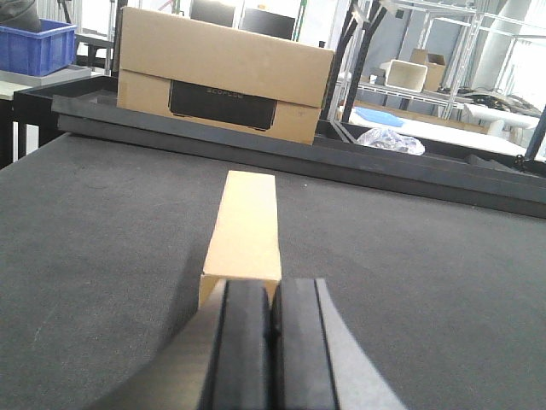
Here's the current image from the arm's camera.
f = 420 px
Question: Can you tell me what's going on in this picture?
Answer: A tan rectangular block lies on a dark flat surface, with a pair of dark gripper fingers reaching toward it from the bottom of the view. Behind the surface's raised black edge are a large cardboard box, a blue crate and metal shelving with assorted items, in what looks like a workshop or lab.

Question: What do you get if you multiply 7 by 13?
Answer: 91

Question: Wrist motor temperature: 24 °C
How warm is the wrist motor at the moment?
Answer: 24 °C

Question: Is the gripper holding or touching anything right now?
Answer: It doesn't look like it's holding anything, though its fingertips are right in front of a tan block and it's hard to tell whether they touch it.

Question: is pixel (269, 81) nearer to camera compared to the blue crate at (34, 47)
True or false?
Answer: True.

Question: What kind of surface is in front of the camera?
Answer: A flat, dark grey work surface

